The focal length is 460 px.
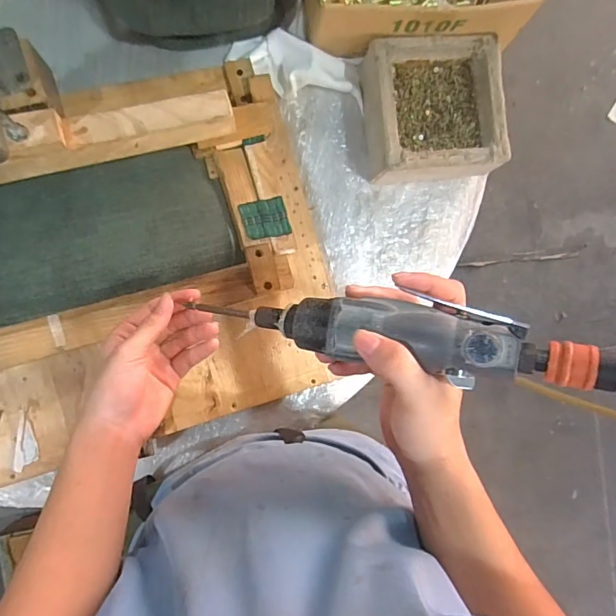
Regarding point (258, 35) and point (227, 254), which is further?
point (258, 35)

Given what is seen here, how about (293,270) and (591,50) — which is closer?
(293,270)

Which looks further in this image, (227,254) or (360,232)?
(360,232)

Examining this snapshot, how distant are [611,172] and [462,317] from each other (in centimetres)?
176.1

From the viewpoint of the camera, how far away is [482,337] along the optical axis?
0.962 feet

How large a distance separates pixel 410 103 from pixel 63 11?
0.461m

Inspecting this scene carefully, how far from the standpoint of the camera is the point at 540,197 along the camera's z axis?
160.5 centimetres

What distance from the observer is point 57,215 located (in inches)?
20.24

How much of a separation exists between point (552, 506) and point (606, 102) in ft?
4.741

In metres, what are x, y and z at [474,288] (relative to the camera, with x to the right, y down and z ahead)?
(0.558, -0.066, 1.543)

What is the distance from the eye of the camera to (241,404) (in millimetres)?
607

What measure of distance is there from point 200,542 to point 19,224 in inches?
15.84

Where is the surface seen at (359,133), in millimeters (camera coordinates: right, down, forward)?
(72, -242, 638)

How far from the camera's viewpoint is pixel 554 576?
1487mm

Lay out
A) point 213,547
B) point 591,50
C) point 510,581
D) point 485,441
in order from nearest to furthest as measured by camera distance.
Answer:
1. point 213,547
2. point 510,581
3. point 485,441
4. point 591,50

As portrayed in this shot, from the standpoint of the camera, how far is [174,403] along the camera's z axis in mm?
593

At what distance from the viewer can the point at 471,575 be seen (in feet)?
1.121

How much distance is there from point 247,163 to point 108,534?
41.7 centimetres

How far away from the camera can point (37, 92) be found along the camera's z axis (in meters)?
0.473

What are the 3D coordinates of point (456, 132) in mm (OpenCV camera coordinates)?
(205, -241, 634)

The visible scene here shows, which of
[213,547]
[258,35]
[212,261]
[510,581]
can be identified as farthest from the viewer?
[258,35]

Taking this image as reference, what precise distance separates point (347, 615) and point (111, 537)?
0.780 feet

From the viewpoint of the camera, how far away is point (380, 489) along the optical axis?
0.414m
